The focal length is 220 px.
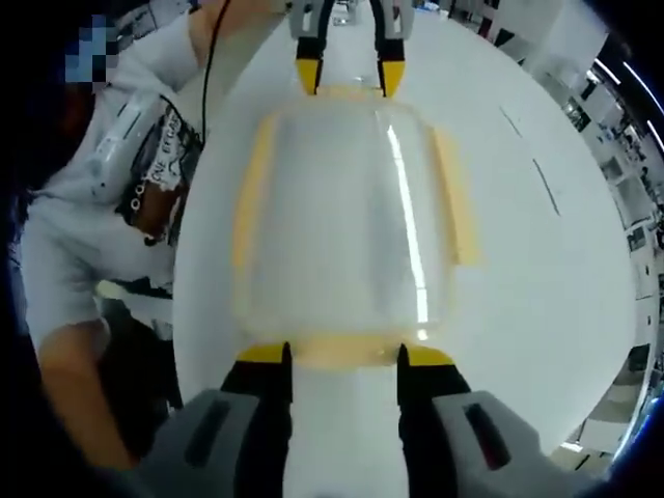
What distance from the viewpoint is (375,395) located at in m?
0.166

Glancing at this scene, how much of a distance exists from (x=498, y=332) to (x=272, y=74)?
564 mm

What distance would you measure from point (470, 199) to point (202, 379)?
1.196ft

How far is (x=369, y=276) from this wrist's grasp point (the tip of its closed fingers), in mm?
61

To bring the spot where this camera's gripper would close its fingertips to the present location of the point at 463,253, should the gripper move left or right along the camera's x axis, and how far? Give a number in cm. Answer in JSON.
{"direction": "right", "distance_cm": 11.5}

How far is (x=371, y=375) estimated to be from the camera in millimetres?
172

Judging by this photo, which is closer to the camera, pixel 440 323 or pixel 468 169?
pixel 440 323

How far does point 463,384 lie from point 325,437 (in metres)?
0.166

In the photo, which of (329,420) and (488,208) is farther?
(488,208)

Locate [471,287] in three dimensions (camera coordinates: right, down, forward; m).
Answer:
(0.132, 0.039, 0.198)

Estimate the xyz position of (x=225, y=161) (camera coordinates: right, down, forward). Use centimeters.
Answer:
(-15.7, -11.7, 24.1)

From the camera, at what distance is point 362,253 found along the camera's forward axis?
18.1cm

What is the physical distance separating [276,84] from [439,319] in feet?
1.451

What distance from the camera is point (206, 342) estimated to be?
0.572 ft

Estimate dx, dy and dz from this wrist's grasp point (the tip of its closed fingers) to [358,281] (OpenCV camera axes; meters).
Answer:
(0.000, -0.030, 0.049)

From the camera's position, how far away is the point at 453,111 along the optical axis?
0.943 ft

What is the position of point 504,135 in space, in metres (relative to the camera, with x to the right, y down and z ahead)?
(0.297, -0.212, 0.281)

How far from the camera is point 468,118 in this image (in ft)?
0.934

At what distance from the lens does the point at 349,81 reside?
303mm

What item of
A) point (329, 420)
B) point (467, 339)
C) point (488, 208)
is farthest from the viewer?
point (488, 208)

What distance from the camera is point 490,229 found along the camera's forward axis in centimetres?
21.8

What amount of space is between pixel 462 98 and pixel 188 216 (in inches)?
19.94

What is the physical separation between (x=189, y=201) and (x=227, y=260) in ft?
0.359

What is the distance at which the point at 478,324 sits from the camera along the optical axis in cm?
18.6

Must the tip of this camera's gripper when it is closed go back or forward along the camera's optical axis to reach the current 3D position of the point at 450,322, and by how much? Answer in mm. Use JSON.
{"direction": "forward", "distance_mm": 59}

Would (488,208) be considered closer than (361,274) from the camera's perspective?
No

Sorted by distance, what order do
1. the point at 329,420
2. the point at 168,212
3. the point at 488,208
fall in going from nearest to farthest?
the point at 329,420 < the point at 488,208 < the point at 168,212
